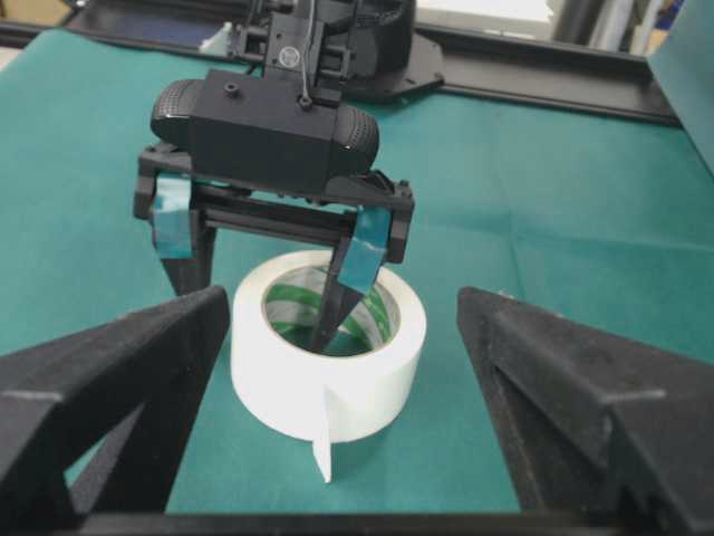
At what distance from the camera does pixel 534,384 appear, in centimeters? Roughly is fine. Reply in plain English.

The distance between the lens and pixel 534,384 is 11 cm.

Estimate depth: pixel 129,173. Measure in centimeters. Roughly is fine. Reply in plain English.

The range from the camera to pixel 129,173 is 59 cm.

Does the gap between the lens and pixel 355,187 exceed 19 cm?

yes

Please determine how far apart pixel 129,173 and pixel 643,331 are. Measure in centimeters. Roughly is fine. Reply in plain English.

The actual distance between pixel 129,173 and pixel 643,331 is close to 41 cm.

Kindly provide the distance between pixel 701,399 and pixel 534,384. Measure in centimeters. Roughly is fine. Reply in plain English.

The Euclidean distance from pixel 701,399 to pixel 534,384 measures 3 cm.

